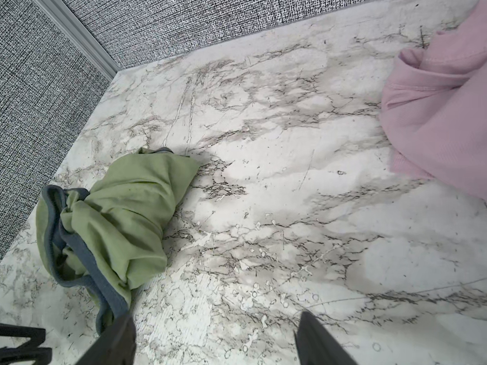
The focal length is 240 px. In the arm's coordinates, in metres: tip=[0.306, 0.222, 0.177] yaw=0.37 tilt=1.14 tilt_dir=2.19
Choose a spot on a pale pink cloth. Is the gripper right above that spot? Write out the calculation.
Pale pink cloth: at (478, 96)
Spot straight below the gripper: (302, 348)
Offset right in the picture: about 0.165 m
Offset up in the picture: about 0.133 m
Picture right, in the arm's axes = (cos(yaw), sin(yaw)) = (cos(0.37), sin(0.37)) = (0.932, 0.362)
Picture up, in the arm's axes = (-sin(yaw), cos(yaw)) = (-0.362, 0.932)
Move = offset right * picture right + offset up * picture up = 0.165 * (0.932, 0.362) + 0.133 * (-0.362, 0.932) = (0.106, 0.184) m
Target = tip + move = (0.306, 0.222) + (0.106, 0.184) = (0.412, 0.406) m
Length of the move = sqrt(0.106^2 + 0.184^2) = 0.212 m
Lined up (within 0.02 m)? 0.212 >= 0.02, so no
